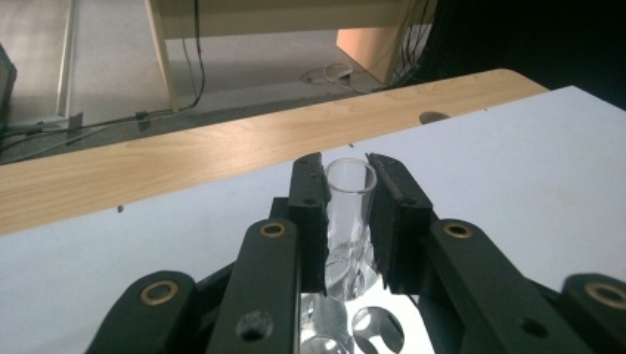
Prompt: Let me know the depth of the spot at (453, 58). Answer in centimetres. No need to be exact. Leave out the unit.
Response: 132

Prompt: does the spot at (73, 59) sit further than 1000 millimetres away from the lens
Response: yes

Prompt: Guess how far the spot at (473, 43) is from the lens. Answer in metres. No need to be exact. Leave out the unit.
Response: 1.26

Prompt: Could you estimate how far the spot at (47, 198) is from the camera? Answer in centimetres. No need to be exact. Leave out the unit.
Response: 25

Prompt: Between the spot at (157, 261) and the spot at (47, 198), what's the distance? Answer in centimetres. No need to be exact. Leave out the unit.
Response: 13

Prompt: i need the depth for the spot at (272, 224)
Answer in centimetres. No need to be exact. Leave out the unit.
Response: 8

